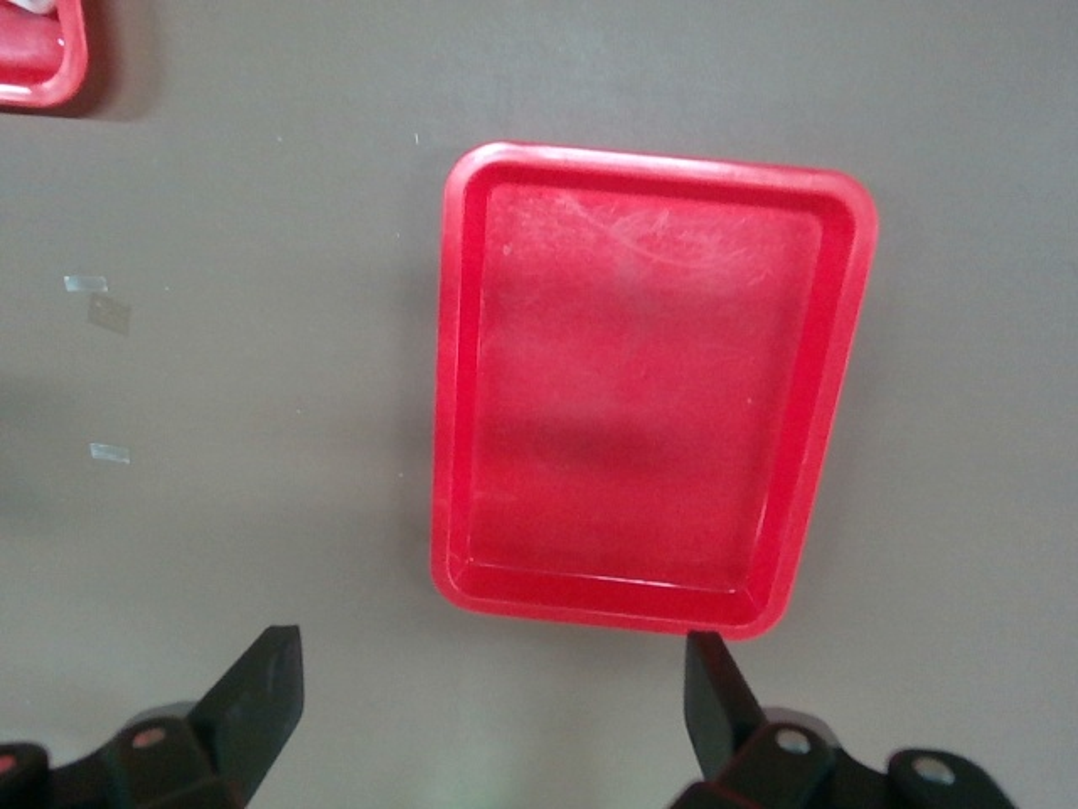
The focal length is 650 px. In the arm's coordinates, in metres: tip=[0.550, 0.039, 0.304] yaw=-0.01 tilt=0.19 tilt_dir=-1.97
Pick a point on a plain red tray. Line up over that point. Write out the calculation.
Plain red tray: at (649, 380)
Spot straight below the gripper: (555, 364)
Offset right in the picture ≈ 0.066 m
Offset up in the picture ≈ -0.011 m
Picture right, in the arm's axes = (cos(yaw), sin(yaw)) = (cos(-0.01), sin(-0.01)) = (1.000, -0.010)
Picture up, in the arm's axes = (-sin(yaw), cos(yaw)) = (0.010, 1.000)
Move = offset right × picture right + offset up × picture up = 0.066 × (1.000, -0.010) + (-0.011) × (0.010, 1.000) = (0.066, -0.012) m
Goal = tip + move = (0.550, 0.039) + (0.066, -0.012) = (0.616, 0.027) m
Distance to move = √(0.066² + (-0.012)²) = 0.067 m
Lined up to begin with (within 0.02 m)? 0.067 ≥ 0.02, so no
